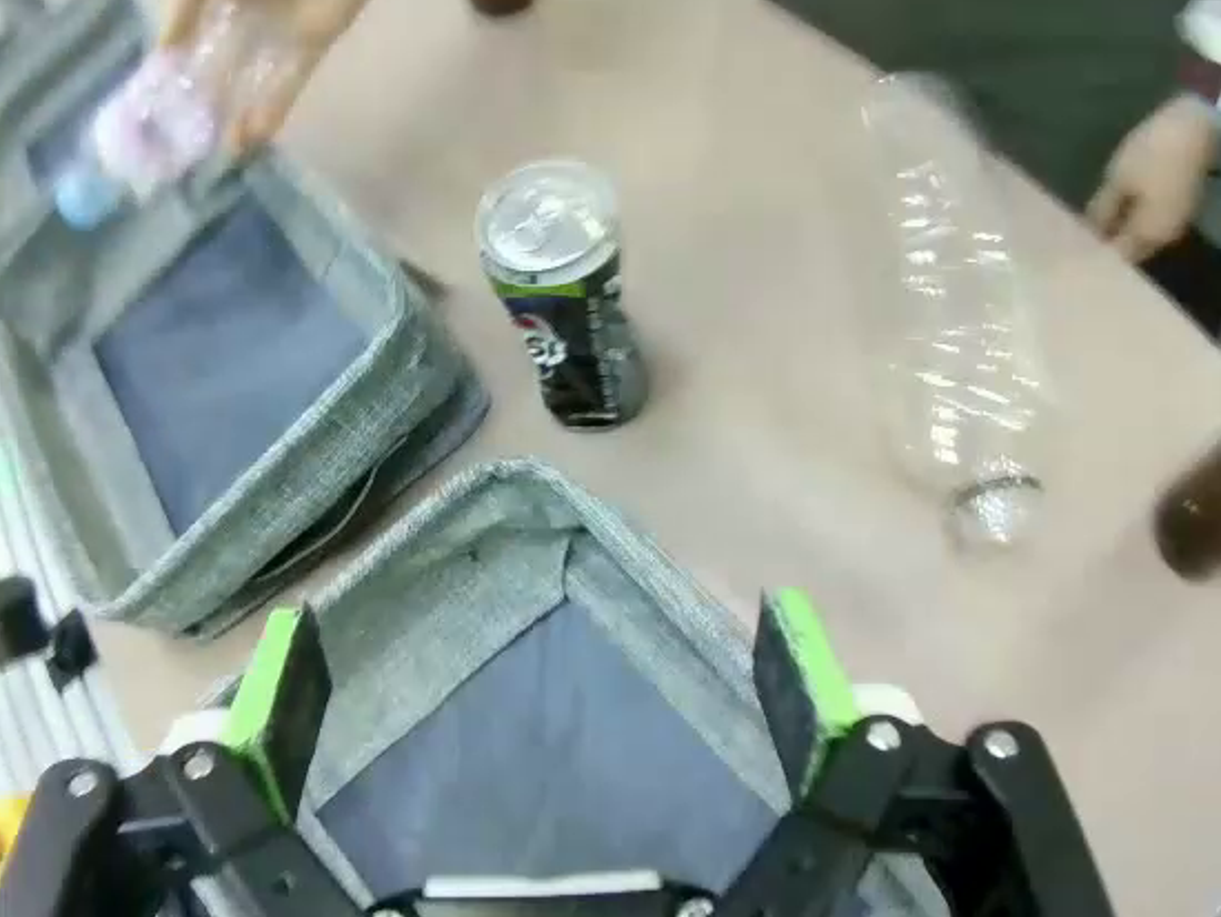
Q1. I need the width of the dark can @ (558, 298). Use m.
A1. 0.047 m.

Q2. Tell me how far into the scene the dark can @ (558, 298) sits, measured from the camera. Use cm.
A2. 30.5 cm.

